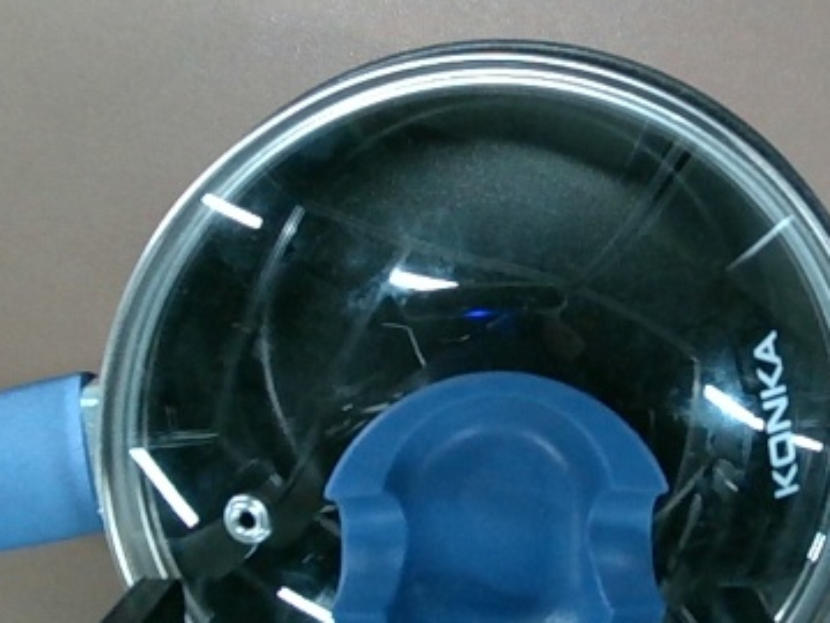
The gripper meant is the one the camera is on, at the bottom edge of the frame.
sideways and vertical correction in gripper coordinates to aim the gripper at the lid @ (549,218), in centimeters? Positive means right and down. (+1.9, -7.0)
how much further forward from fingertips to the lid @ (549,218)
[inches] 1.1
